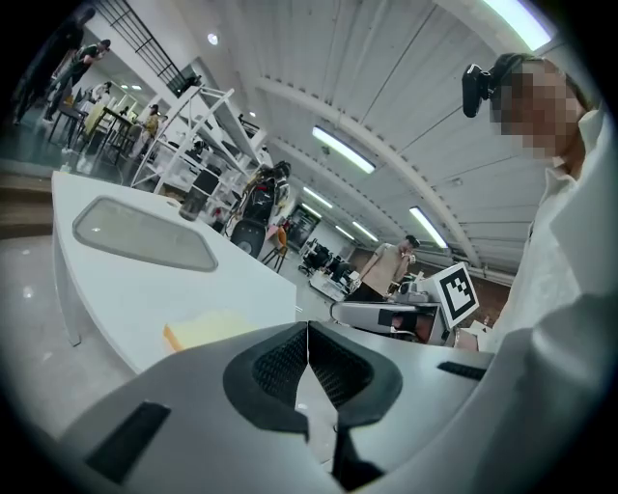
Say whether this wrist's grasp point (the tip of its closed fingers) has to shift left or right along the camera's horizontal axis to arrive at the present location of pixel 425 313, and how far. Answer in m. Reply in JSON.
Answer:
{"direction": "right", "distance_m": 0.134}

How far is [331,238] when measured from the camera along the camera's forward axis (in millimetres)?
4618

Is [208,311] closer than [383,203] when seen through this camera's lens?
Yes

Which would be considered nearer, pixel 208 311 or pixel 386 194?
pixel 208 311

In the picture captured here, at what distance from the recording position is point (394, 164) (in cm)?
183.3

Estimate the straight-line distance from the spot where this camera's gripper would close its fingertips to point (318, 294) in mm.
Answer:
3572

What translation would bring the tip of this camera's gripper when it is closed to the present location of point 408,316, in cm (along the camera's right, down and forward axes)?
(11.5, 3.0, 3.9)

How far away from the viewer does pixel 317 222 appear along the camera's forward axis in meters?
4.604

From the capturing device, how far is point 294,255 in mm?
4658

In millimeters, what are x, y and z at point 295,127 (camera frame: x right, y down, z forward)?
(-273, -2654, 2647)

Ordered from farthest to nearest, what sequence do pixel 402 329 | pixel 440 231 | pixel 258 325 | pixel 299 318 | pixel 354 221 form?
pixel 354 221 → pixel 440 231 → pixel 299 318 → pixel 258 325 → pixel 402 329

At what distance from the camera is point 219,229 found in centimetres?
276.6

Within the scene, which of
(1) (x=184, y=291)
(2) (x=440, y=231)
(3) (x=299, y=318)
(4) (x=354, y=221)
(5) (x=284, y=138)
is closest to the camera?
(1) (x=184, y=291)

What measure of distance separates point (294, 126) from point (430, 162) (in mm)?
2741

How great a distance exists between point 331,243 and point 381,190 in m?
2.223

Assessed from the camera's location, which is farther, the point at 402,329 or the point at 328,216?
the point at 328,216

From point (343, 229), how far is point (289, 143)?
2.938 meters

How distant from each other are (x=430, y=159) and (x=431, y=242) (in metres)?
2.487

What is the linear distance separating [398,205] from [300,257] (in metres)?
3.121

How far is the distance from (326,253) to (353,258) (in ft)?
3.069

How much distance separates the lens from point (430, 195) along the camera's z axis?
1884 mm

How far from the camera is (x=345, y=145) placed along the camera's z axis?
6.375ft

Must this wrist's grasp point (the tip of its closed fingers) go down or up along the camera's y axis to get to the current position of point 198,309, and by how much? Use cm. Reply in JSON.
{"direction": "down", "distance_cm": 5.5}

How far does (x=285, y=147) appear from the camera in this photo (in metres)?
3.469

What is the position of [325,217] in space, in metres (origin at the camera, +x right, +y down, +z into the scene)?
(0.545, -0.989, 4.495)

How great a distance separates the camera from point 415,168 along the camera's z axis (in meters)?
1.806

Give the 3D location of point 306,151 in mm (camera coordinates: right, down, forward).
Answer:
(-49, -2527, 3385)
